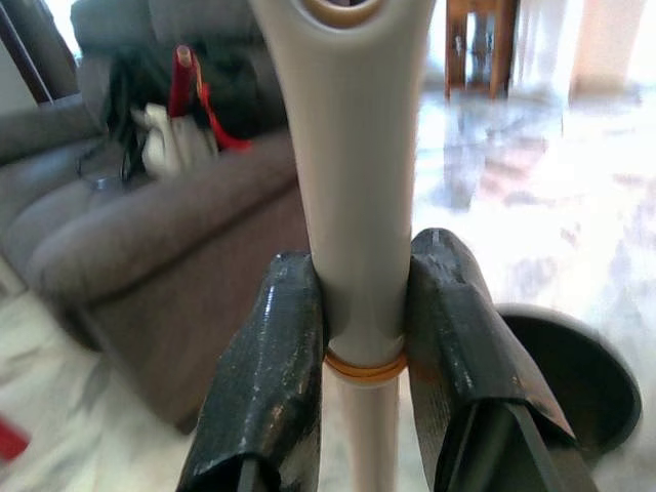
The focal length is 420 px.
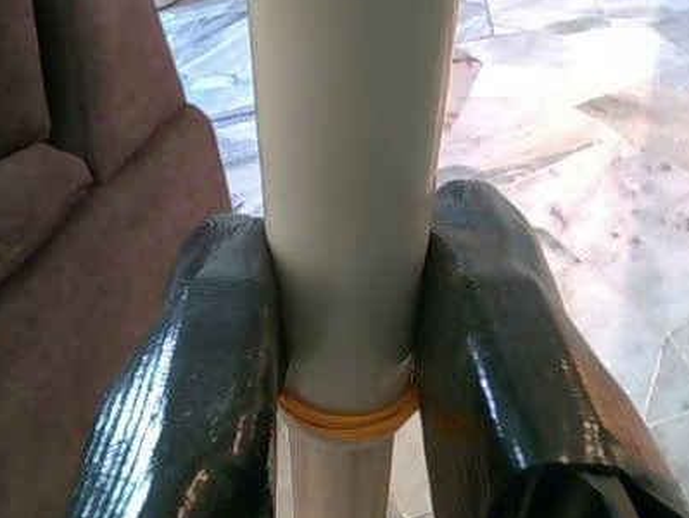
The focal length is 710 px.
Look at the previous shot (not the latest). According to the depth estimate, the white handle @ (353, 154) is 6.6 centimetres from the camera.
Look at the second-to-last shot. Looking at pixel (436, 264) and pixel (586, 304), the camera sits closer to pixel (436, 264).
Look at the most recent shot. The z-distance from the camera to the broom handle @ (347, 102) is 6.8 centimetres.
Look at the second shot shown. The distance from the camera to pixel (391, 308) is 8.7 centimetres.
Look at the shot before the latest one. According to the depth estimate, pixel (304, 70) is 6.1 centimetres from the camera.
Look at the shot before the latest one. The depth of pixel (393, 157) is 6.7 centimetres.
